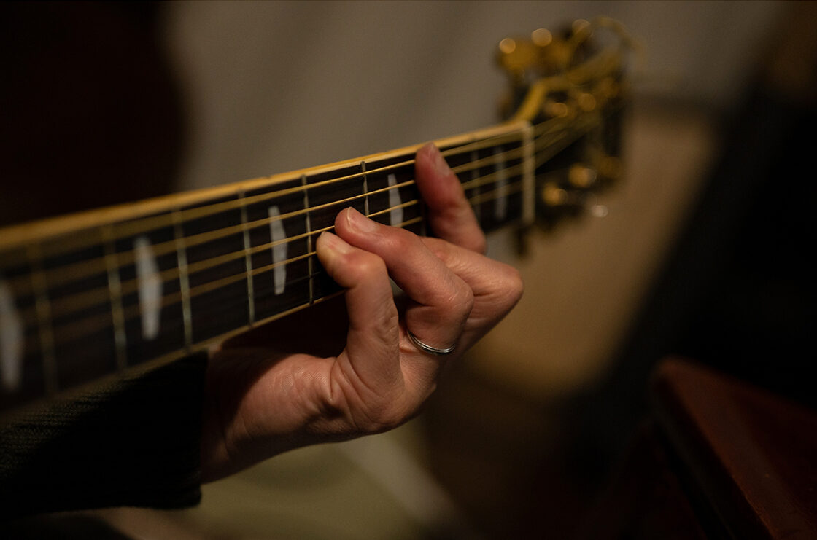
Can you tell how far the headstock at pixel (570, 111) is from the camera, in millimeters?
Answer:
437 millimeters
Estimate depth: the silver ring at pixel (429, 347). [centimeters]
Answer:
31.2 centimeters
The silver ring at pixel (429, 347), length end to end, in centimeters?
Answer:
1.9 centimeters
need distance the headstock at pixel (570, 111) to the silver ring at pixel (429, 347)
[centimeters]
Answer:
19.5 centimeters
